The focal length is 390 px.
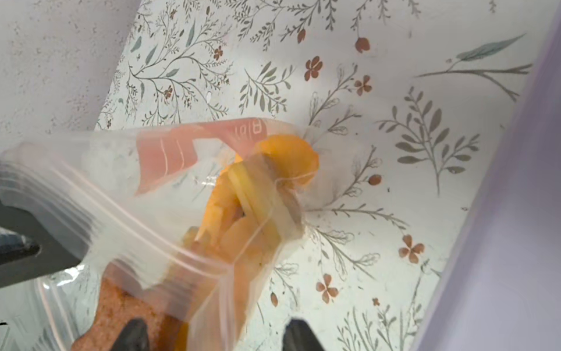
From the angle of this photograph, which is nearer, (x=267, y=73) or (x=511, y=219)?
(x=511, y=219)

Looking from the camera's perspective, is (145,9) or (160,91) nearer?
(160,91)

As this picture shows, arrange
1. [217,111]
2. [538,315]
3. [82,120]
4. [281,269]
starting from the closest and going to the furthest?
[538,315]
[281,269]
[217,111]
[82,120]

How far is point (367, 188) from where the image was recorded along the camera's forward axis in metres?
0.237

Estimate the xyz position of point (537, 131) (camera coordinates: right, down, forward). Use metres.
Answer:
(0.106, -0.019, 0.184)

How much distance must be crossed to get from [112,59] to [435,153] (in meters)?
0.573

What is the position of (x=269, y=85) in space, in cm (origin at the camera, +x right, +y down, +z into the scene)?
(-1.1, -6.8, 30.9)

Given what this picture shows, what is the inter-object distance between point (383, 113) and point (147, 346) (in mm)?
184

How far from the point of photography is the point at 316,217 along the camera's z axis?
257mm

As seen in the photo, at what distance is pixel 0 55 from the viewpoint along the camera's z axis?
510 mm

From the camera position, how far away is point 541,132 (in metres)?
0.184

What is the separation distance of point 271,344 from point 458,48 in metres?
0.195

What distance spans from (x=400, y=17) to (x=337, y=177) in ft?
0.319

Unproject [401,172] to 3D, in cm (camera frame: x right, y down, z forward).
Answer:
(6.2, -0.3, 22.5)

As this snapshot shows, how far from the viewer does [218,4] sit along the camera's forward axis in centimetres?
38.7

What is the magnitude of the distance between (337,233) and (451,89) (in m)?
0.096

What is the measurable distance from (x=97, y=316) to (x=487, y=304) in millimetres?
157

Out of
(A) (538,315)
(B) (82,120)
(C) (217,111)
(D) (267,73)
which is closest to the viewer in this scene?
(A) (538,315)

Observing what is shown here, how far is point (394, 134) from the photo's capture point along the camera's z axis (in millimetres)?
231

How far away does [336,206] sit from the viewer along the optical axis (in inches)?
9.79

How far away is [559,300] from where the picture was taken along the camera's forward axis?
0.568 ft

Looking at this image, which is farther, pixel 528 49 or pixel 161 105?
pixel 161 105

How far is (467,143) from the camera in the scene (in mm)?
205
